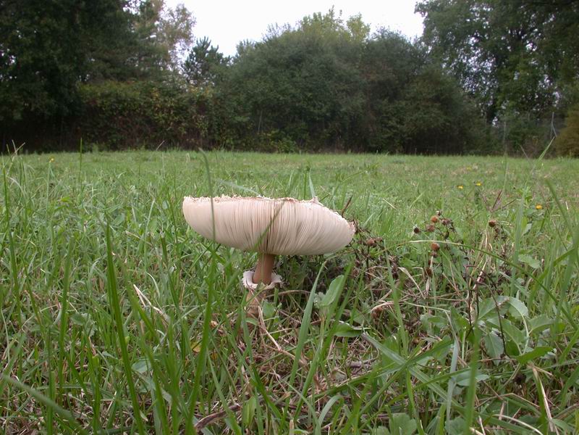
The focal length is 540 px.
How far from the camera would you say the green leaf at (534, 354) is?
About 18.3 in from the camera.
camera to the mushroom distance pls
It's 18.8 in away.
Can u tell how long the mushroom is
Around 5.9 in long.
